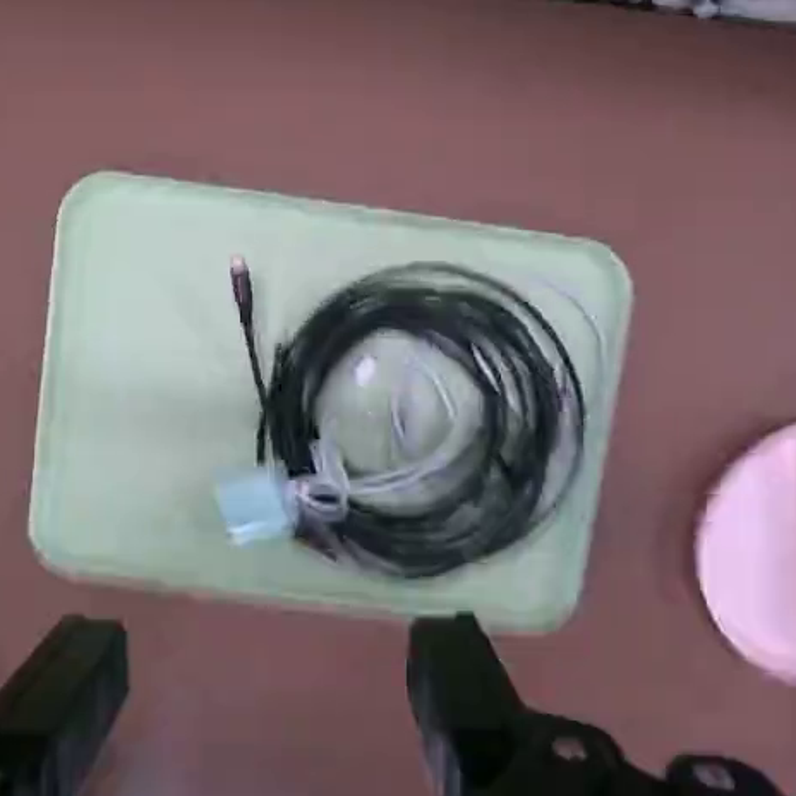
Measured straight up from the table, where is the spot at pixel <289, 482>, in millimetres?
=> 15 millimetres
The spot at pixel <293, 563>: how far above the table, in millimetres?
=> 0 millimetres
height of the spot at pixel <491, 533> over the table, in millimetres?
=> 17 millimetres
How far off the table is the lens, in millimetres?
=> 448 millimetres
